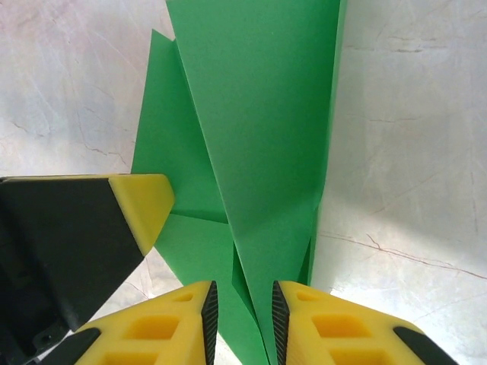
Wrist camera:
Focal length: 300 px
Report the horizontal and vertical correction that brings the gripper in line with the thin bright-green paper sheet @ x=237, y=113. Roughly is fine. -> 0 cm left, 4 cm up.
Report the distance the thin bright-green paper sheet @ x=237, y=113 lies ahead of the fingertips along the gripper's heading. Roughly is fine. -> 7 cm.
